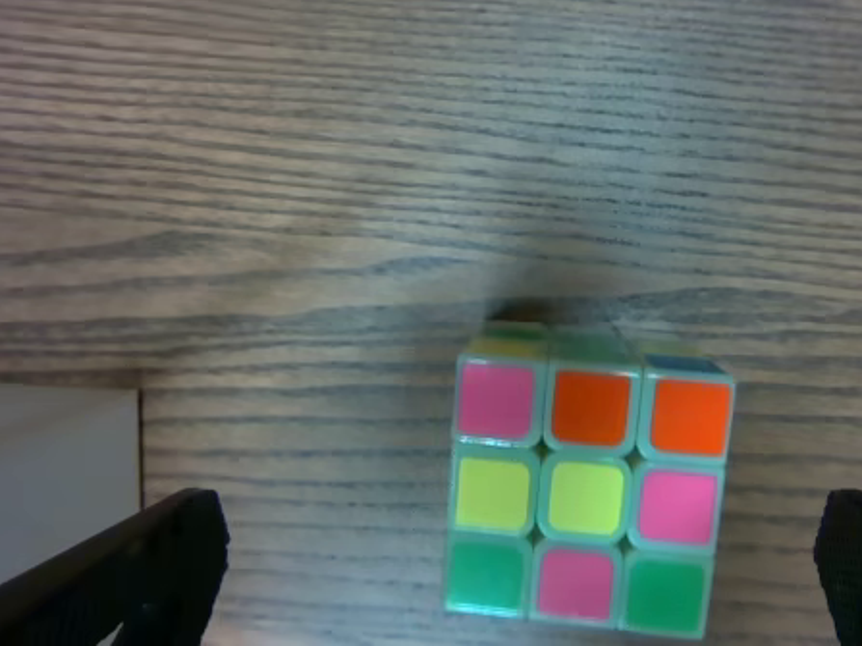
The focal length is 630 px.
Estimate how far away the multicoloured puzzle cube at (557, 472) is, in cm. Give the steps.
Physical size ~ 5.5 cm
Edge pixels: (452, 461), (722, 491)
Size in pixels = sqrt((722 - 452)**2 + (491 - 461)**2) = 272 px
Depth = focal length * physical size / size in pixels = 630 * 5.5 / 272 = 12.7 cm
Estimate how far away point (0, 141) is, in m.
0.185
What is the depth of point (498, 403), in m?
0.125
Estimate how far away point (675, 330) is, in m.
0.178
